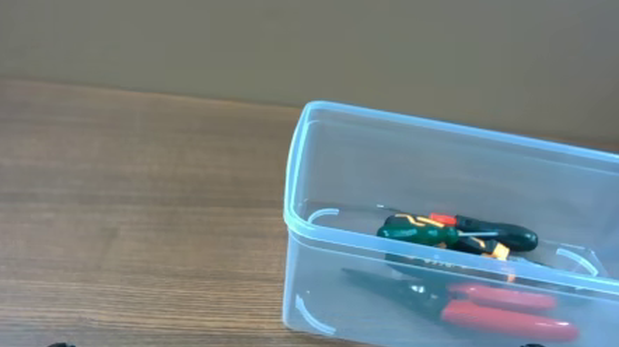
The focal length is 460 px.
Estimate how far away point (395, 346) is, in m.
0.303
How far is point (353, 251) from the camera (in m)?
0.246
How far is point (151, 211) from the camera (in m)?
0.387
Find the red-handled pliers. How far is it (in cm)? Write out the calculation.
Location: (465, 304)
Opposite edges: (368, 290), (569, 321)
Size in the image = sqrt((569 - 368)^2 + (321 - 290)^2) = 203 px
Actual size ≈ 12.3 cm
Distance from the camera = focal length * actual size / size in the image = 460 * 12.3 / 203 = 27.9 cm
